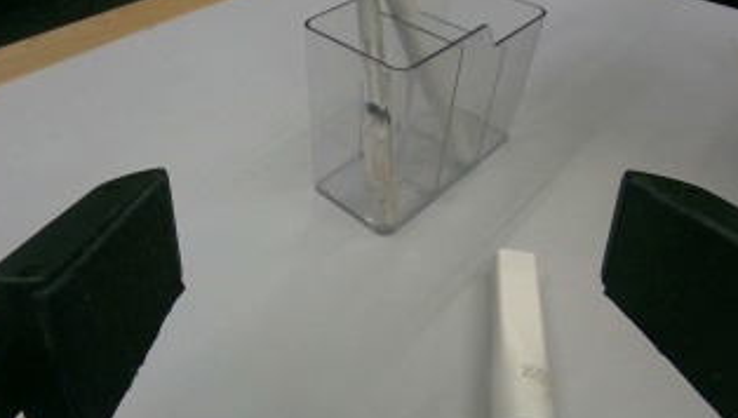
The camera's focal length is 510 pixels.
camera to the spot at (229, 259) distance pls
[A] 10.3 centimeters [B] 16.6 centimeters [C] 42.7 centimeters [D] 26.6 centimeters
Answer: D
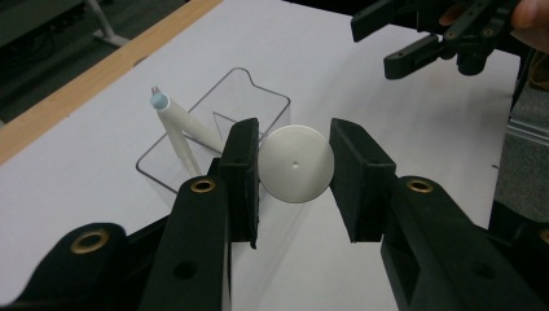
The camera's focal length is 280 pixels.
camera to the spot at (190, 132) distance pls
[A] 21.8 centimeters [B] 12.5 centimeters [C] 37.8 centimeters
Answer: A
